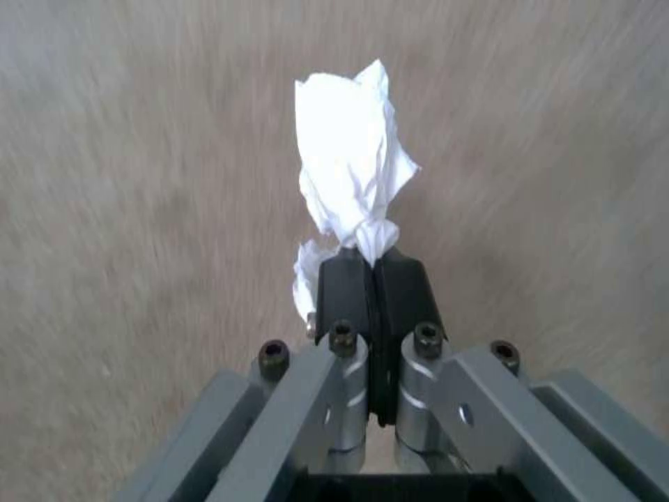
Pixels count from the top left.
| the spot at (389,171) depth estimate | 5.2 inches |
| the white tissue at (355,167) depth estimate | 5.0 inches |
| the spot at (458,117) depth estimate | 10.7 inches |
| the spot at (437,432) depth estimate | 3.8 inches |
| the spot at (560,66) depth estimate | 11.3 inches |
